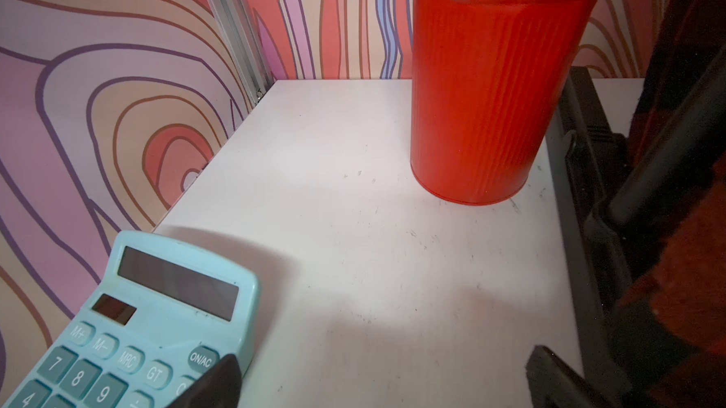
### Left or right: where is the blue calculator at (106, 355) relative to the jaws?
Left for the blue calculator at (106, 355).

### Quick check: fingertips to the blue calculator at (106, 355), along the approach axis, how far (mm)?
Still 40 mm.

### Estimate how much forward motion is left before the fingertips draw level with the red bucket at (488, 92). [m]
That'd be 0.113 m.

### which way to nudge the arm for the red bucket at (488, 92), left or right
Looks like right.

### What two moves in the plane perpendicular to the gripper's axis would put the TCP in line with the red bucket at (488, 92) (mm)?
Shift 68 mm right and 75 mm up.

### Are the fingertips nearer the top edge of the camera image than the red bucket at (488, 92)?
No.

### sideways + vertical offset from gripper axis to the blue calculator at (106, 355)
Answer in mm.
Shift 148 mm left and 45 mm down.

